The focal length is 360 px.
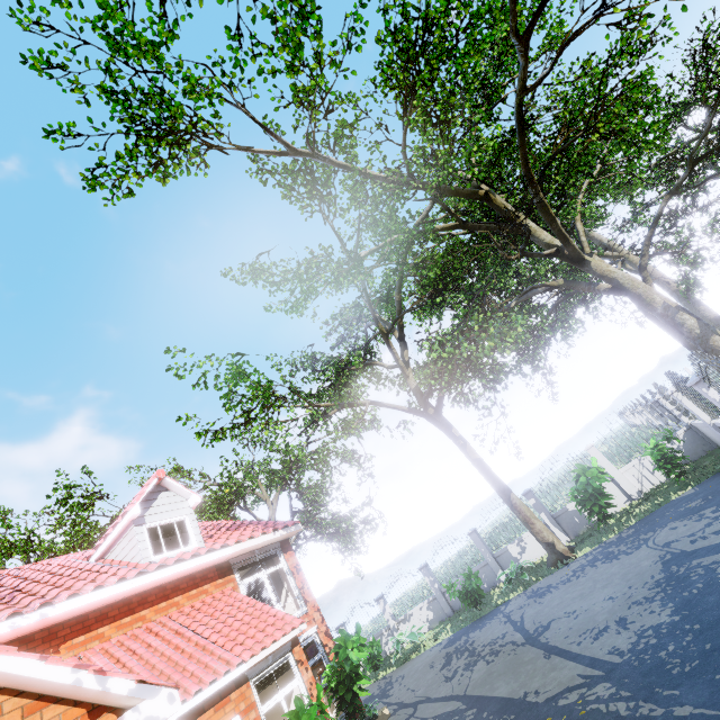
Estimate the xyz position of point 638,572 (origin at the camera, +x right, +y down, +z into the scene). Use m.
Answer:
(6.59, 5.02, 8.52)

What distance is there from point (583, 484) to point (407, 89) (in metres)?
14.9

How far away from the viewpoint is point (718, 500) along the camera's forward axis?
363 inches

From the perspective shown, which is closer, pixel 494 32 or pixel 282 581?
pixel 494 32

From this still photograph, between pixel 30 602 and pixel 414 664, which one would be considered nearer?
pixel 30 602

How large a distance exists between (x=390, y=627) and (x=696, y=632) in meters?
16.8

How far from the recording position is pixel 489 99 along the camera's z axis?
1497 centimetres

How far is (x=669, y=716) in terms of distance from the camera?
438 centimetres

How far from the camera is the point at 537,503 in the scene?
15836mm

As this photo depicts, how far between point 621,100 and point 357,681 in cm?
1926

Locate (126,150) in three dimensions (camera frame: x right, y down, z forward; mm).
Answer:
(-6581, -5915, 10148)

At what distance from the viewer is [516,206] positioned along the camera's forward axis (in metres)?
15.1

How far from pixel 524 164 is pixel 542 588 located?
13.5 meters

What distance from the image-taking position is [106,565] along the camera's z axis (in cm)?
1070

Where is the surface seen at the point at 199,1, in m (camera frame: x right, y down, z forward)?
(-2.82, -6.31, 6.34)

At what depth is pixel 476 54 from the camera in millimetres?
11016

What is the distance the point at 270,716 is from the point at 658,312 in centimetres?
1516

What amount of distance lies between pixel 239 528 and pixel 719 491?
607 inches

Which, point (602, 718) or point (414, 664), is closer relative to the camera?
point (602, 718)

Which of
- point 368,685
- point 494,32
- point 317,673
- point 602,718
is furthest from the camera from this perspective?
point 368,685

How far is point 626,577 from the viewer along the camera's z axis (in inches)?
342

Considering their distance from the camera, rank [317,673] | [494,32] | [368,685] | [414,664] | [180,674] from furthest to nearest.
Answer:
1. [368,685]
2. [414,664]
3. [317,673]
4. [494,32]
5. [180,674]

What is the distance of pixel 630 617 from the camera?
696 centimetres
